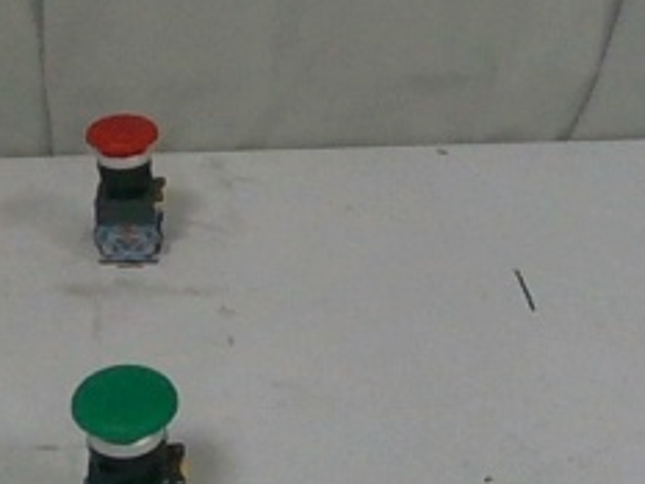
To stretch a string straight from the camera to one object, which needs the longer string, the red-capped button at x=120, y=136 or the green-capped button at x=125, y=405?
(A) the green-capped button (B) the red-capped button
(B)
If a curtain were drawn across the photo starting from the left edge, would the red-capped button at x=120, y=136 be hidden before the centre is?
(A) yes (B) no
(A)
